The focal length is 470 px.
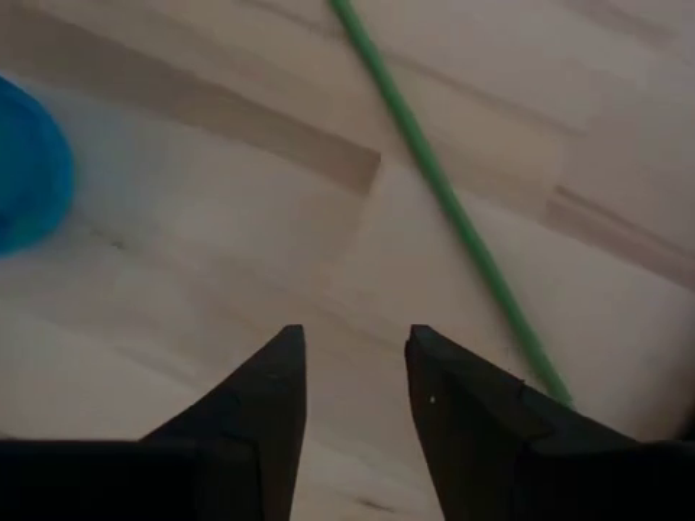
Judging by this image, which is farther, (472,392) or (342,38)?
(342,38)

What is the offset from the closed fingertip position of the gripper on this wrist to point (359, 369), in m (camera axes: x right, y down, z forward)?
(0.001, 0.015, 0.037)

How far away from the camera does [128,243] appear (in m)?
0.145

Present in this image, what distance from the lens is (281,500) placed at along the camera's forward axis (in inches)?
2.92

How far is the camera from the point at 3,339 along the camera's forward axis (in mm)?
150

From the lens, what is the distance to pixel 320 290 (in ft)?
0.473

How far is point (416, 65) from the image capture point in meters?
0.136

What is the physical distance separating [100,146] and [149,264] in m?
0.040

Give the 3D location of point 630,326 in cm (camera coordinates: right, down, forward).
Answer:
(8.2, 1.9, 14.2)

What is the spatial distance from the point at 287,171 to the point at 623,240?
99 mm

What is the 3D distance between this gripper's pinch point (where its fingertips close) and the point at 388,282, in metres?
0.037

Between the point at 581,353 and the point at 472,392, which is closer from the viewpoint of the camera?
the point at 472,392

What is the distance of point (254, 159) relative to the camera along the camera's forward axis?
0.461 feet

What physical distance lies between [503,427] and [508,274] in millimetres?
84

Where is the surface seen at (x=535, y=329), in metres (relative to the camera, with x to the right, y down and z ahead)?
(0.055, 0.020, 0.143)

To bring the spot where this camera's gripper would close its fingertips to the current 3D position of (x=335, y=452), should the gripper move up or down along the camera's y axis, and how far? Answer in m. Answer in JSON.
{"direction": "down", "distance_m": 0.042}

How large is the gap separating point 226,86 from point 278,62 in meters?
0.017

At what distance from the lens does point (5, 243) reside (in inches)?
5.37

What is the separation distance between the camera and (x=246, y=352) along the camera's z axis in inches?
5.80

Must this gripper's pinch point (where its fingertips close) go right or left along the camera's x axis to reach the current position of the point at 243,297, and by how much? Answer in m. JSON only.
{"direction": "left", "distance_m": 0.036}

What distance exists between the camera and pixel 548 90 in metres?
0.136

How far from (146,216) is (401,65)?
89mm

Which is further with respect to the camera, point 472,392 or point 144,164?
point 144,164

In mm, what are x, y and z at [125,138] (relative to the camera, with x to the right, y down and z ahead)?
(-69, -38, 141)

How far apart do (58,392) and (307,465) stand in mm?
87
